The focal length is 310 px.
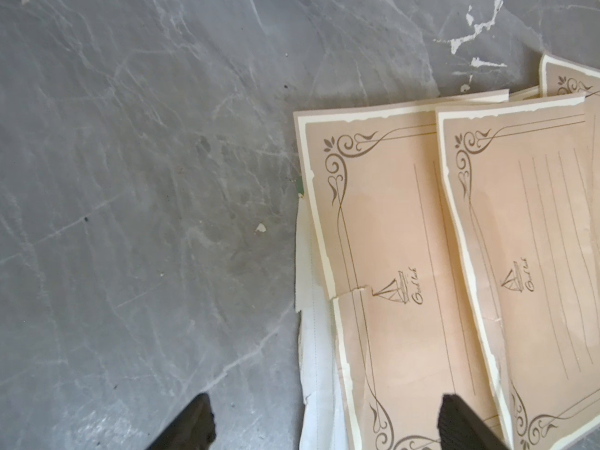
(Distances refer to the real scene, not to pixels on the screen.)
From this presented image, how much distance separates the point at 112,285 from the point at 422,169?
162mm

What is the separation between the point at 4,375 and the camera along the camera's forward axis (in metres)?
0.13

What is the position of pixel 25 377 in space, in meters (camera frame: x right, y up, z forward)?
(-0.112, -0.059, 0.135)

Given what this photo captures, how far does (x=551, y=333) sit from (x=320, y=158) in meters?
0.17

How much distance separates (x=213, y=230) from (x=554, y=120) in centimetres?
21.1

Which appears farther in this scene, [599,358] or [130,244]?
[599,358]

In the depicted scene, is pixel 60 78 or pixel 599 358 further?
pixel 599 358

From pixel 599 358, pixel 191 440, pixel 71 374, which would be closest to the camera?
pixel 191 440

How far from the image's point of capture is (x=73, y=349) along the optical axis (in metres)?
0.14

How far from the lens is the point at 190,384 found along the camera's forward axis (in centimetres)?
14.7

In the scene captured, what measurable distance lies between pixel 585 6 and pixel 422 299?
257 mm

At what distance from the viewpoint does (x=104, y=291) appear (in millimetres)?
144

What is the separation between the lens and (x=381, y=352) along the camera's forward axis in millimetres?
155

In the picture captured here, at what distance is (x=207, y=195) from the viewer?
0.16m

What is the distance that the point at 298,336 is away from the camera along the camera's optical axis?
158 millimetres

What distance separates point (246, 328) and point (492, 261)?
132 millimetres

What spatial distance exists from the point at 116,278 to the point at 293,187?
3.59 inches

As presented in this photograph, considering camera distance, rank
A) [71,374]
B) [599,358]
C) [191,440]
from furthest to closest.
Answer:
[599,358] > [71,374] > [191,440]

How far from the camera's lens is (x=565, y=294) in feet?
0.58

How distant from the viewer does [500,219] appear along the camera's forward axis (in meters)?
0.17

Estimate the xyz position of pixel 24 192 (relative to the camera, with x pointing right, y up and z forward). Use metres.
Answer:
(-0.115, 0.013, 0.141)

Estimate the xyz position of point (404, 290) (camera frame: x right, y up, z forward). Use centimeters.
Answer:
(5.6, -3.3, 16.3)
